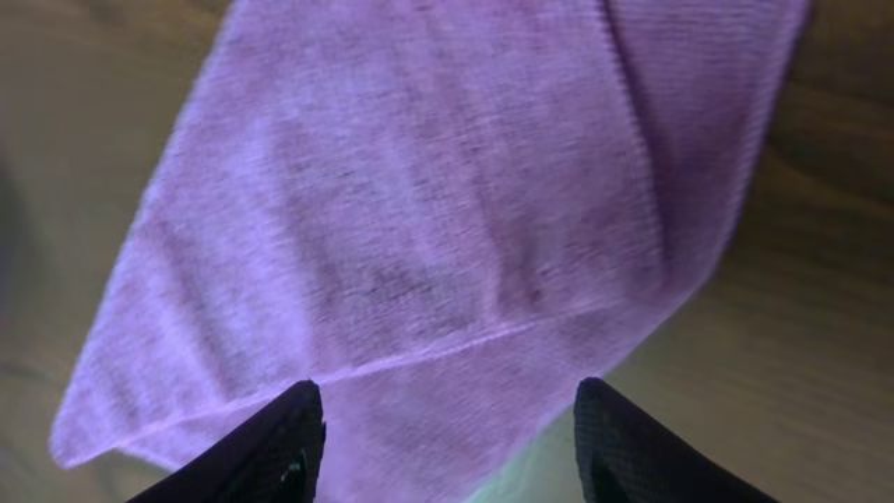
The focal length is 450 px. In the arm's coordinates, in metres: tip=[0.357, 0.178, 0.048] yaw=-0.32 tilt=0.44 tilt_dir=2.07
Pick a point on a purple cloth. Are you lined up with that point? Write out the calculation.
Purple cloth: at (442, 200)
Where the gripper would land: (501, 334)
Gap right in the picture ≈ -0.021 m
Gap up in the picture ≈ 0.044 m
Picture right, in the arm's axes = (cos(yaw), sin(yaw)) = (cos(-0.32), sin(-0.32)) = (0.949, -0.315)
Picture up, in the arm's axes = (-sin(yaw), cos(yaw)) = (0.315, 0.949)
Move = gap right × picture right + gap up × picture up = -0.021 × (0.949, -0.315) + 0.044 × (0.315, 0.949) = (-0.006, 0.048) m
Target = tip + move = (0.357, 0.178) + (-0.006, 0.048) = (0.351, 0.226) m
Length of the move = √((-0.006)² + 0.048²) = 0.048 m
Lined up (within 0.02 m)? 0.048 ≥ 0.02, so no
